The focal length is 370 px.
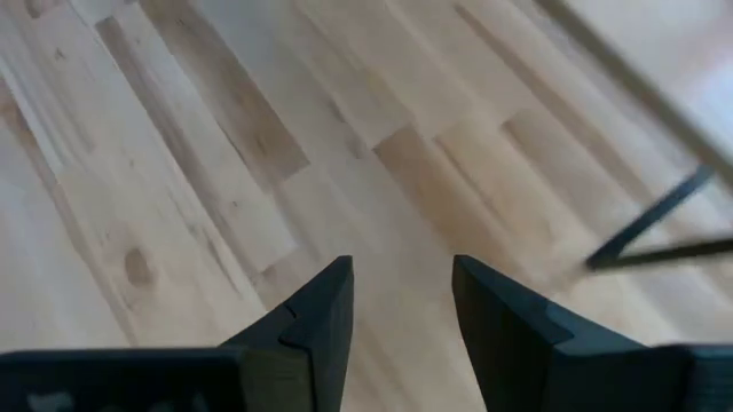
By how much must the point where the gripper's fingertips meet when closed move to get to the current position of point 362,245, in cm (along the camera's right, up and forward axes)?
(-1.9, -1.1, 16.7)

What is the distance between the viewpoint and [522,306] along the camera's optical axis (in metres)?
0.073

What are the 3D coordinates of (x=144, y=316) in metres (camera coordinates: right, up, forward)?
(-0.168, -0.081, 0.269)

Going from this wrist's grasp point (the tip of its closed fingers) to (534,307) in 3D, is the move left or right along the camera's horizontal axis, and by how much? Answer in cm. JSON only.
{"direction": "right", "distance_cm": 2.1}

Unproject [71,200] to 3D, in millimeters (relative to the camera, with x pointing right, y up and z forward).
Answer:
(-241, 4, 293)

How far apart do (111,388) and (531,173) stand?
293 mm

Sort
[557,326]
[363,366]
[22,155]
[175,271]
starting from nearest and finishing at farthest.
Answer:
[557,326] → [363,366] → [175,271] → [22,155]

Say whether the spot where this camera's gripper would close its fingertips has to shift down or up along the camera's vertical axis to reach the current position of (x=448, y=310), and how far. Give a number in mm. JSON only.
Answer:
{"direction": "down", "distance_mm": 56}

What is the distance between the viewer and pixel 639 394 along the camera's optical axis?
0.042 metres

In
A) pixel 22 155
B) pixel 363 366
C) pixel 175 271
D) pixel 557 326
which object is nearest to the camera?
pixel 557 326

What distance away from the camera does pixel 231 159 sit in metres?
0.296

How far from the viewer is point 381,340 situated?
0.260 metres

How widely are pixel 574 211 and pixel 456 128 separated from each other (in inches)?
4.27

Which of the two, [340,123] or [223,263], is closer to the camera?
[223,263]

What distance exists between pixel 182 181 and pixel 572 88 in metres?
0.323

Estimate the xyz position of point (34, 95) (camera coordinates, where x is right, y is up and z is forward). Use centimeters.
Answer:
(-29.3, 9.6, 31.7)

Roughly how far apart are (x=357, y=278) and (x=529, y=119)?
18.5cm

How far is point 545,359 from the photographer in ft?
0.198

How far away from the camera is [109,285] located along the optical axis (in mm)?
275

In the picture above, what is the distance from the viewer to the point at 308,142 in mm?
298

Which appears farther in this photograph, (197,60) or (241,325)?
(197,60)

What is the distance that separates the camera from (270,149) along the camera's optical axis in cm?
29.7

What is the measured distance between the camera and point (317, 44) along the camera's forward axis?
0.319 metres

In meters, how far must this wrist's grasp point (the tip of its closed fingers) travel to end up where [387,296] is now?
0.164

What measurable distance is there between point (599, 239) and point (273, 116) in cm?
26.9

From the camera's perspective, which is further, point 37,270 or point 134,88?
point 134,88

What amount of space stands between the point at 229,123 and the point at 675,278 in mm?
357
